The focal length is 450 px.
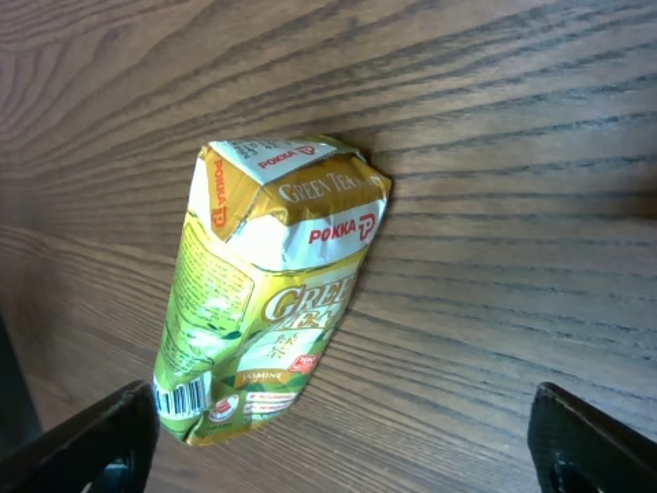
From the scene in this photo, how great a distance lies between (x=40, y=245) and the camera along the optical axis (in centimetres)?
35.2

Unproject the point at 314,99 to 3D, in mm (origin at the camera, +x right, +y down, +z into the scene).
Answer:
(-5, -55, 165)

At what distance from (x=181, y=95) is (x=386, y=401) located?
0.544 ft

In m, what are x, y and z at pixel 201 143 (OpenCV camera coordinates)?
(-0.059, -0.048, 0.208)

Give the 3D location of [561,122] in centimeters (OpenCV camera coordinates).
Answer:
(6.5, -3.4, 12.0)

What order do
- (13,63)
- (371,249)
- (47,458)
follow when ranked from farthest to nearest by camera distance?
(13,63) > (371,249) > (47,458)

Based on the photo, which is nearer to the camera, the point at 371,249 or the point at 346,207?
the point at 346,207

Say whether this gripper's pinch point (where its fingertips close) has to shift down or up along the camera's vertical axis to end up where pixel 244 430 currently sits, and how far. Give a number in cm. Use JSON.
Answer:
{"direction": "down", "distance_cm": 4.8}

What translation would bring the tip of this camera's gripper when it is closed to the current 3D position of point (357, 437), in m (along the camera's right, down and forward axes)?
(0.011, 0.053, 0.109)

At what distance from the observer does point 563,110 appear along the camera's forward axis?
4.70 inches

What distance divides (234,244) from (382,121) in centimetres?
6.7

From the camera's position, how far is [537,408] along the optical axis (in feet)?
0.30

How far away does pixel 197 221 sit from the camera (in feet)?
0.43

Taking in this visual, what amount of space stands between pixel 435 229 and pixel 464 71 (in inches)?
2.00

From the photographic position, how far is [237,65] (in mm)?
182

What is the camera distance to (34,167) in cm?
31.8

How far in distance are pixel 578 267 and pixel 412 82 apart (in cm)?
7.6

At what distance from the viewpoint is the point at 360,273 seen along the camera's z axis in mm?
176

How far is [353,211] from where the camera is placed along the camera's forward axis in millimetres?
138

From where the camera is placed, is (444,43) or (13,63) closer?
(444,43)

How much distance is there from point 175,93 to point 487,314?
16.8cm

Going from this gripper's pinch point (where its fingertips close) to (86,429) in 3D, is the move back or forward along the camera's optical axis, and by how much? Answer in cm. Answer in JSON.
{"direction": "back", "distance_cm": 2.3}

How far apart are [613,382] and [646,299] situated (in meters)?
0.03

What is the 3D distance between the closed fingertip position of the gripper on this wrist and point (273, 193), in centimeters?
5.7

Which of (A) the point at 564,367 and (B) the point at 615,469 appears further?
(A) the point at 564,367

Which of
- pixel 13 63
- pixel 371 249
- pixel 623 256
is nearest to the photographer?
pixel 623 256

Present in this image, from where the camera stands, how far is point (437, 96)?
0.14 metres
